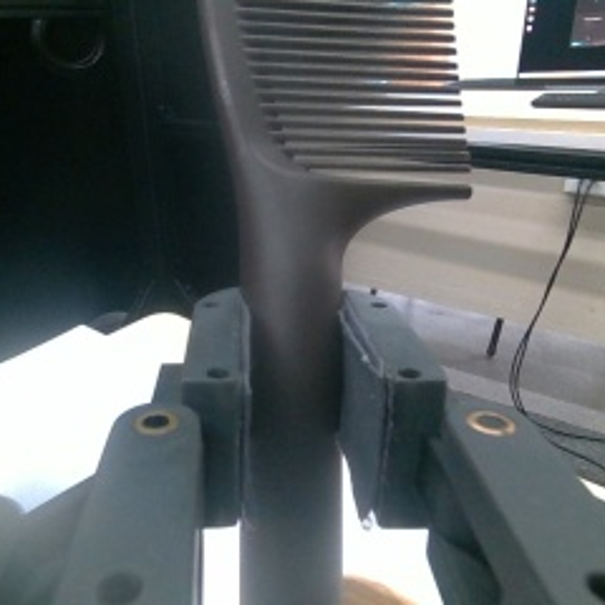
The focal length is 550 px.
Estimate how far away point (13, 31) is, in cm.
123.1
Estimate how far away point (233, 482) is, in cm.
7.7
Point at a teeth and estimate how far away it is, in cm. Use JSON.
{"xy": [351, 56], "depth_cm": 8.3}
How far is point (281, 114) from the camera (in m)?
0.083
